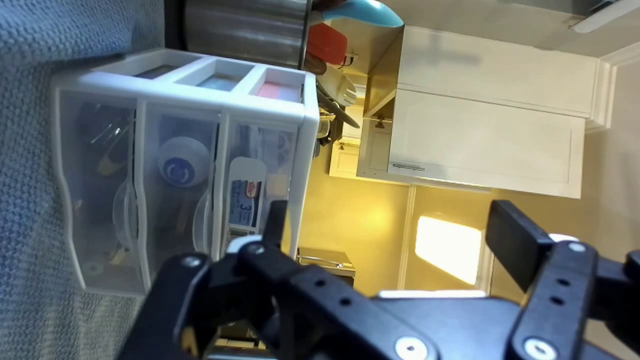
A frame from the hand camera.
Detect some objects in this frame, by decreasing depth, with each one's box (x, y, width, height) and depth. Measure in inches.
white kitchen cabinet: [329, 142, 31, 36]; 164.2 in
white kitchen cabinet: [356, 119, 134, 73]; 98.2 in
white kitchen cabinet: [376, 89, 209, 109]; 69.4 in
white kitchen cabinet: [397, 26, 201, 92]; 68.9 in
red spatula: [306, 23, 41, 41]; 22.7 in
blue towel: [0, 0, 164, 360]; 9.9 in
white plastic drawer organizer: [52, 49, 267, 246]; 9.8 in

